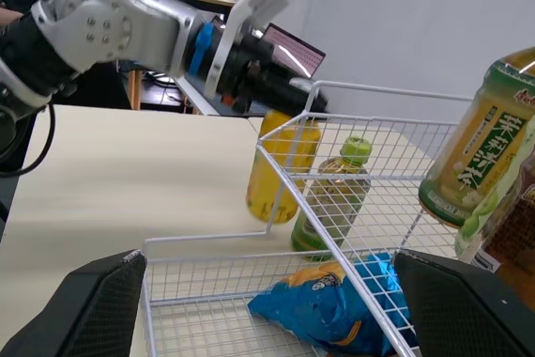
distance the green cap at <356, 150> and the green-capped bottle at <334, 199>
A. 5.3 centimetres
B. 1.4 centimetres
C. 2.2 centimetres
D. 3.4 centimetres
A.
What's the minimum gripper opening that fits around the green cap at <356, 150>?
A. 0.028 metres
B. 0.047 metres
A.
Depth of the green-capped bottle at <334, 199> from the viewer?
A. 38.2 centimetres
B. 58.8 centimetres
A.
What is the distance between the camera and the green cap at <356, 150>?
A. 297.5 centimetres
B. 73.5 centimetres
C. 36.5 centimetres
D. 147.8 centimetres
C.
